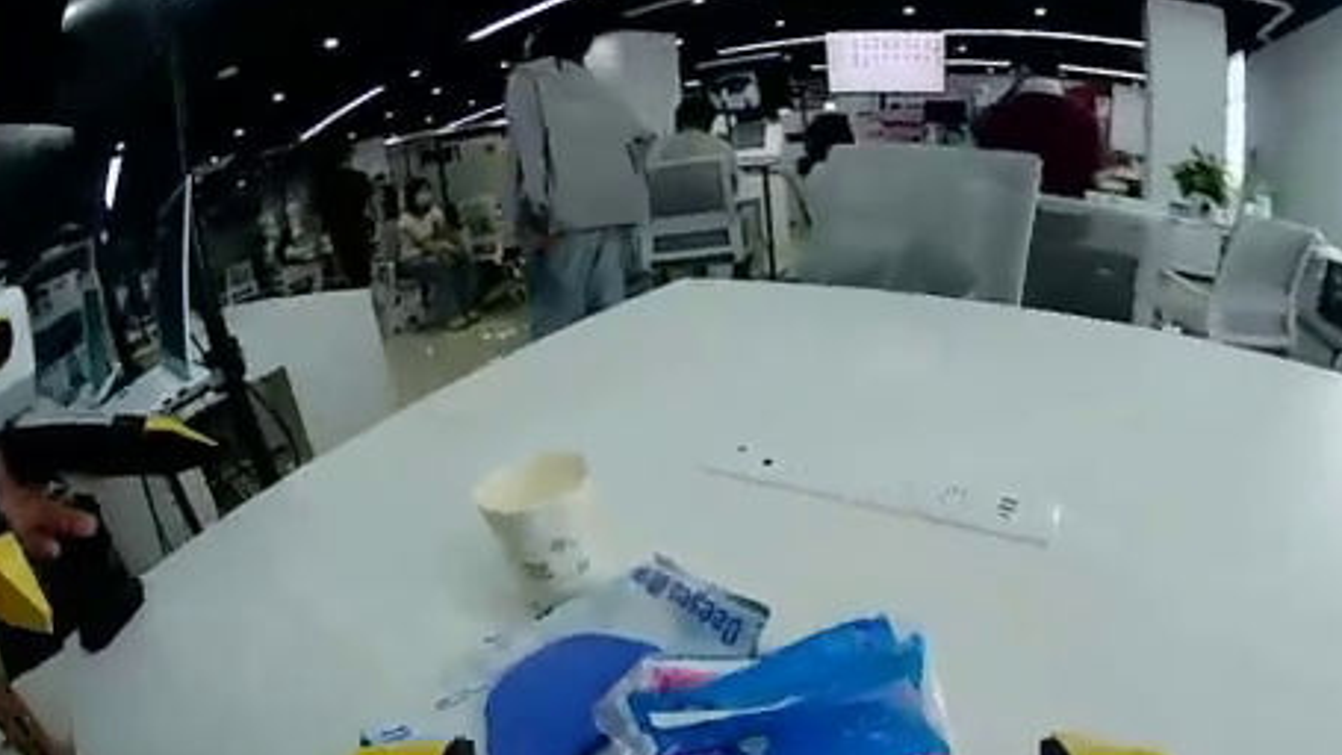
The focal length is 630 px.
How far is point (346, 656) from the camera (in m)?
0.355
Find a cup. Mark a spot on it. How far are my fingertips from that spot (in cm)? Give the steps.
Where the fingertips would meet: pixel (787, 724), depth ~ 12.8 cm
Cup: pixel (529, 514), depth ~ 35.3 cm
Forward = object depth - fingertip depth = 35.3 - 12.8 = 22.5 cm
Right of the fingertips ~ -13.2 cm
Down from the fingertips ~ -2.9 cm
Distance = sqrt(forward**2 + right**2 + down**2) = sqrt(22.5**2 + (-13.2)**2 + (-2.9)**2) = 26.2 cm
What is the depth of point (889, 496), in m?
0.473
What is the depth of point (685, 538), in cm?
45.2
